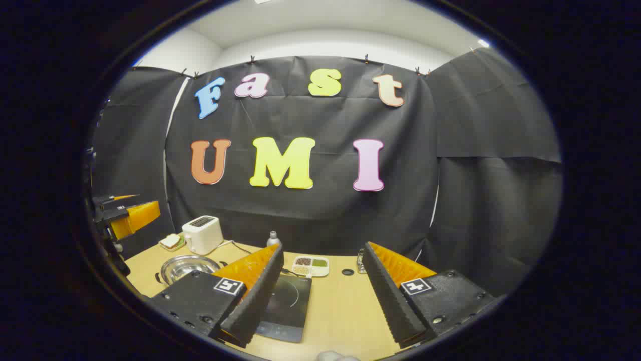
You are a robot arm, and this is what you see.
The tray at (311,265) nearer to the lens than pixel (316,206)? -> Yes.
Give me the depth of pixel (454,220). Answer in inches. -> Roughly 25.0 in.
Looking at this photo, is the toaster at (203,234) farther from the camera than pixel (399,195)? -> No.
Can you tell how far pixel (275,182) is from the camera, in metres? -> Roughly 0.876 m.
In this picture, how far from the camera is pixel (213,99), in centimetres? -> Roughly 83.0 cm.
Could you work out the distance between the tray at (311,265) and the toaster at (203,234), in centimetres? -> Roughly 55.7 cm.
